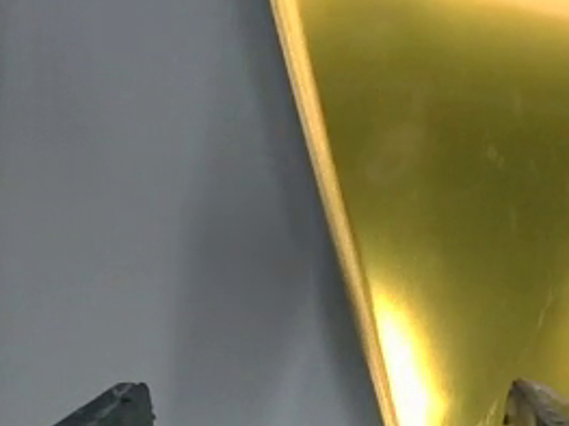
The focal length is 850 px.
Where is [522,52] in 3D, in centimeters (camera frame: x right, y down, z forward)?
(5.6, -3.8, 20.1)

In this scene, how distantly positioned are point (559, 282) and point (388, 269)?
4.6 cm

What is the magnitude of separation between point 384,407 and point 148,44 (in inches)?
3.80

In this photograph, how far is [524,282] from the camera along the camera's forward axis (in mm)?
206

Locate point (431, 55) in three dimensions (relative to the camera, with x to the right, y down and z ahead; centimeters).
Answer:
(3.4, -3.6, 19.6)

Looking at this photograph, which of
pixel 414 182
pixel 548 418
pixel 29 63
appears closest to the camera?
pixel 548 418

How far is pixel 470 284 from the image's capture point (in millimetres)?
203

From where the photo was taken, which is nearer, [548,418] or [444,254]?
[548,418]

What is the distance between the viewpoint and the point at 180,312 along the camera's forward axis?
188 millimetres

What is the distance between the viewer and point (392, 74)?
19.5cm

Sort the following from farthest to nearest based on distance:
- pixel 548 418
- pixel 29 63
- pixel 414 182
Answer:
pixel 414 182 > pixel 29 63 > pixel 548 418

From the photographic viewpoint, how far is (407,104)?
19.6cm

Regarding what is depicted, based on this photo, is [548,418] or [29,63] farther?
[29,63]

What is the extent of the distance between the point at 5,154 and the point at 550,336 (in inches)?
5.32

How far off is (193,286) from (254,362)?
2.3 cm

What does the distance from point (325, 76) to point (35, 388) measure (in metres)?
0.09

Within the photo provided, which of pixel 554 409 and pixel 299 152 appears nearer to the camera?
pixel 554 409

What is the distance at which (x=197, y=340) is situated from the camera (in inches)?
7.45

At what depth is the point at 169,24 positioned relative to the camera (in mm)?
183

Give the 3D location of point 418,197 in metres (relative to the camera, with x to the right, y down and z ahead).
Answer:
(0.031, -0.003, 0.198)

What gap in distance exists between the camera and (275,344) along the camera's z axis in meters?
0.19

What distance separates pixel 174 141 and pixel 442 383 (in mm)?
86

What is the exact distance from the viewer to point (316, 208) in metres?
0.19
